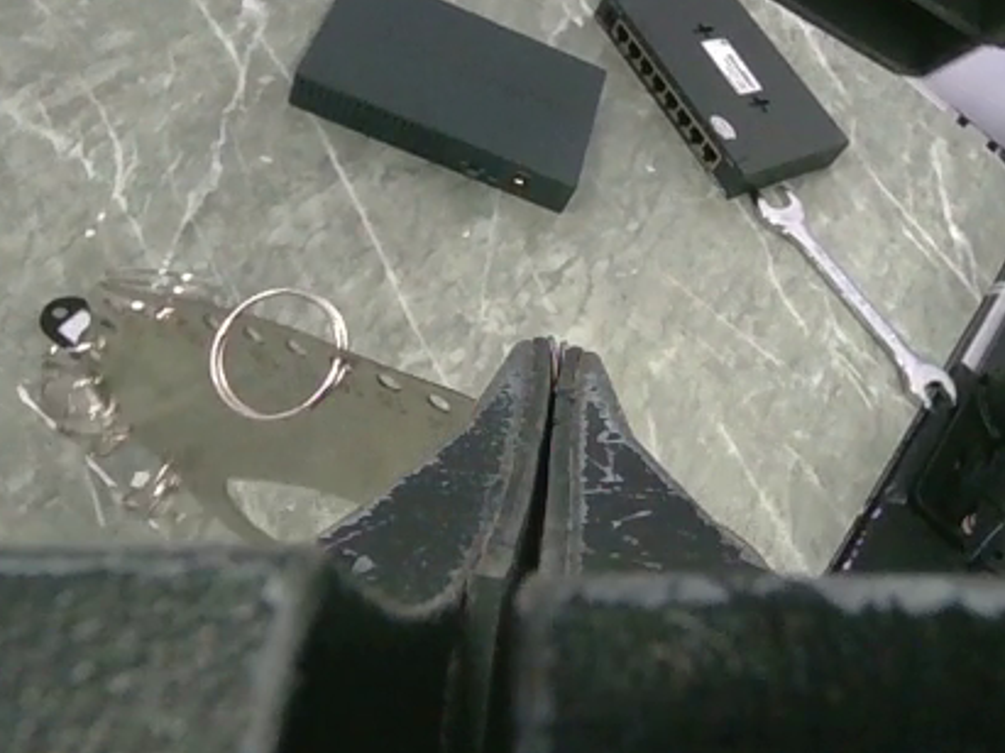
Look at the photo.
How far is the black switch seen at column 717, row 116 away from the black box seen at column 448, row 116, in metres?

0.177

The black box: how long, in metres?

0.160

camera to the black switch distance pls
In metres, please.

0.655

